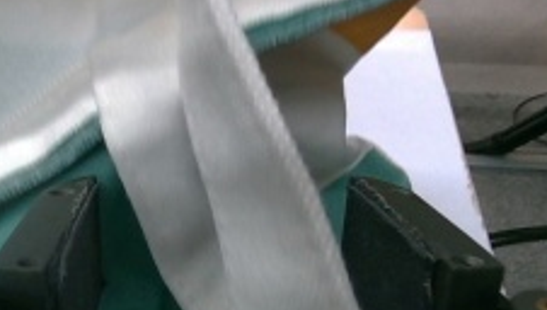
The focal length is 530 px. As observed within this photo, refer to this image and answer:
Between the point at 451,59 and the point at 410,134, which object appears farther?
the point at 451,59

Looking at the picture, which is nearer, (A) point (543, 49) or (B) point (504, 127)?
(B) point (504, 127)

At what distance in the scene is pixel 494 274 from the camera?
0.253 feet

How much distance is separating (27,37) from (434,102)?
23.7 centimetres

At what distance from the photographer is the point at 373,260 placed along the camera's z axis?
96 millimetres

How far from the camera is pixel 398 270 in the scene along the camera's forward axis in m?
0.087

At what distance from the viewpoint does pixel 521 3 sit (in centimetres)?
213.1

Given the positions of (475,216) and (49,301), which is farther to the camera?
(475,216)

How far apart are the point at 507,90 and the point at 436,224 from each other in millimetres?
1723

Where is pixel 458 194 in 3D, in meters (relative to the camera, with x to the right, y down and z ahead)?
(0.081, 0.019, 0.250)

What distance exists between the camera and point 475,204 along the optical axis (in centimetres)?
24.7

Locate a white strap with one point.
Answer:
[226, 226]

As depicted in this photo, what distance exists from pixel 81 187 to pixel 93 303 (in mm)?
21

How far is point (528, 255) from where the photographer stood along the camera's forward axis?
3.785 ft

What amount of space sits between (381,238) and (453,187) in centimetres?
17.2

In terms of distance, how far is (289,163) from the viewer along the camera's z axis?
0.247ft

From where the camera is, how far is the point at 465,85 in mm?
1702

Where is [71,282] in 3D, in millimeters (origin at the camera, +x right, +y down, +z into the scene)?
(-30, 19, 74)
